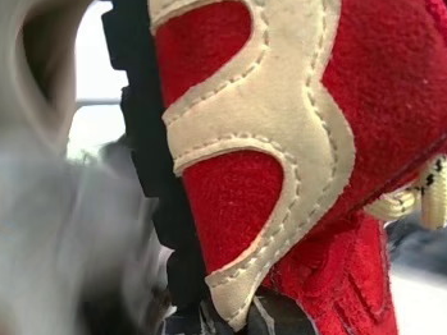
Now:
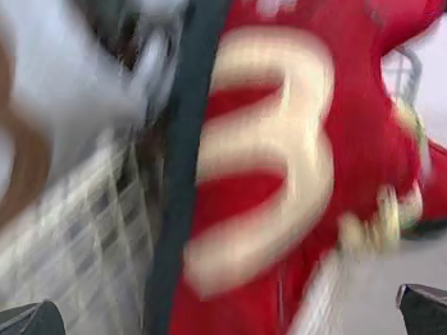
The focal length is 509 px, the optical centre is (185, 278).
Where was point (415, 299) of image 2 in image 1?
on the gripper
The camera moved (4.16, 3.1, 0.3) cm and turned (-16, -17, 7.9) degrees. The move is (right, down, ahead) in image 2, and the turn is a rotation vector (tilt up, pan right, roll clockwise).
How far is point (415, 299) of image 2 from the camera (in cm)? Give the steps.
Match in image 1: it moves with the camera, so can't triangulate
Depth ≈ 9.6 cm
